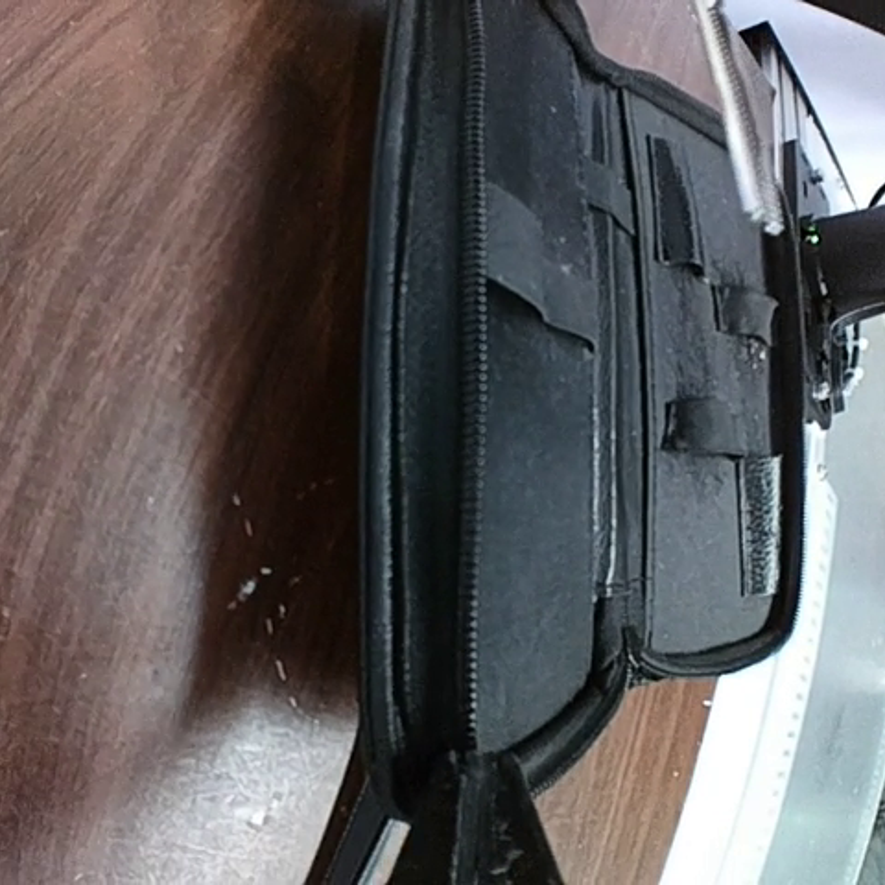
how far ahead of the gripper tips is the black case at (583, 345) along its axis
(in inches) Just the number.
4.0
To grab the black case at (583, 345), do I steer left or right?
right
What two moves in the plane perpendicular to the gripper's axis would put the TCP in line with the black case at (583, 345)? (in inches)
1.1 right, 1.9 up
